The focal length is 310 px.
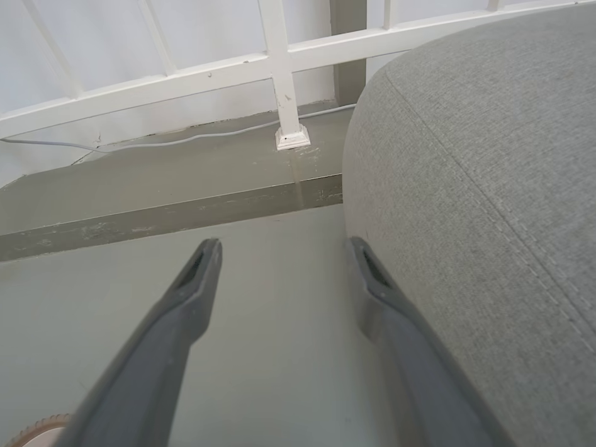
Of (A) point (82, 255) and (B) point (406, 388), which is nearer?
(B) point (406, 388)

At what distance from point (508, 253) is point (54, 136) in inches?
37.60

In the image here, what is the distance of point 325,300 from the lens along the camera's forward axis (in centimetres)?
46.7

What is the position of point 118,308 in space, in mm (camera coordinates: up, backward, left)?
(-148, -500, 310)

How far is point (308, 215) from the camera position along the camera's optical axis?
599mm

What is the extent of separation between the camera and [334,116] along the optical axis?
72.9cm

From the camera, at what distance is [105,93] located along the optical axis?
0.537 meters

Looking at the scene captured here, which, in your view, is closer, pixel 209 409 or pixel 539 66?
pixel 539 66

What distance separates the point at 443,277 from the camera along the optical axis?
167 millimetres

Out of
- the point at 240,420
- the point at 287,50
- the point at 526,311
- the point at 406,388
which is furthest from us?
the point at 287,50

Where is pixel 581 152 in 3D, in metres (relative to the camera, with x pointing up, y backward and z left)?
(0.032, -0.141, -0.126)

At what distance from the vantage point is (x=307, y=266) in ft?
1.690

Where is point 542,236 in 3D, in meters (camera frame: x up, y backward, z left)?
(-0.005, -0.132, -0.100)

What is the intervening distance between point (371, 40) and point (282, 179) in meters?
0.287

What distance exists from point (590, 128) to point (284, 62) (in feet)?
1.625

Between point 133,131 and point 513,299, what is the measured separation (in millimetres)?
942

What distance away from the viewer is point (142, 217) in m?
0.584

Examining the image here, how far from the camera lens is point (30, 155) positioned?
28.95 inches

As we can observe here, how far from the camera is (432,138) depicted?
0.200 meters

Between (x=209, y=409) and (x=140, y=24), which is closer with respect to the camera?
(x=209, y=409)

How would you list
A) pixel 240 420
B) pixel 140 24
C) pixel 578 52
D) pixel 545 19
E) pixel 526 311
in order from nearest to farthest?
pixel 526 311 < pixel 578 52 < pixel 545 19 < pixel 240 420 < pixel 140 24

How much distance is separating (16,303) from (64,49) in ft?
1.951

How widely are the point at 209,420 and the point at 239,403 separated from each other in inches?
1.60
